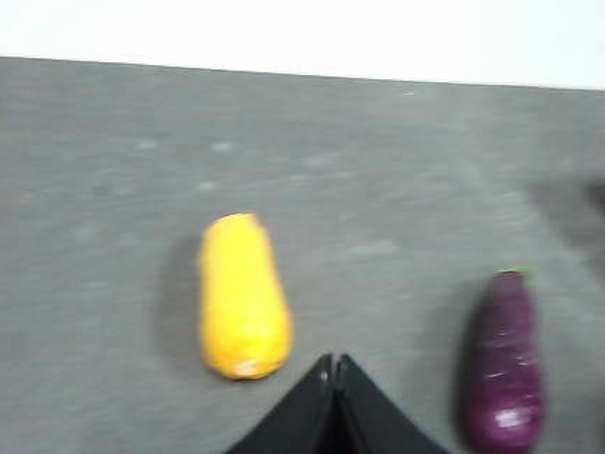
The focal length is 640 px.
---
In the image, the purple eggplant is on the right.
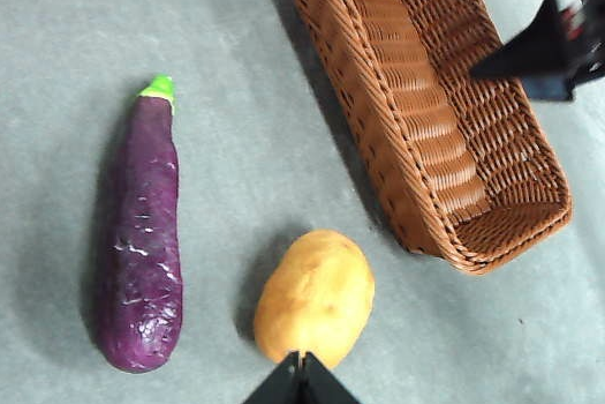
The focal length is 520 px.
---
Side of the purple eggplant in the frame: left.
